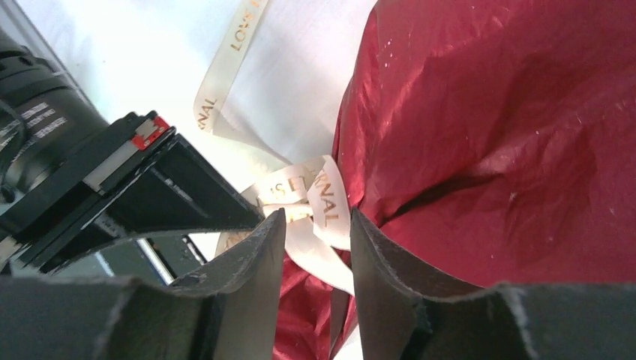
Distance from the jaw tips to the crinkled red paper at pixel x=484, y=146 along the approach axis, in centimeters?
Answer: About 2.1 centimeters
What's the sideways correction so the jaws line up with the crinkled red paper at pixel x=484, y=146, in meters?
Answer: 0.075 meters to the right
